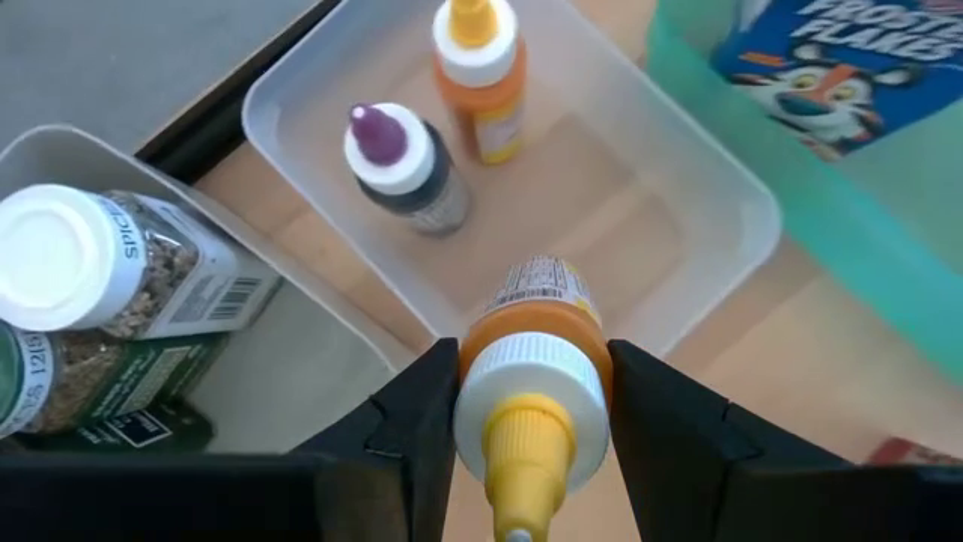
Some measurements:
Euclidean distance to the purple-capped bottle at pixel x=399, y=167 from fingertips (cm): 7.9
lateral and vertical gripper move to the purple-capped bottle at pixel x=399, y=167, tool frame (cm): left 3.8 and up 3.5
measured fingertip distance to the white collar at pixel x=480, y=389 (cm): 3.0
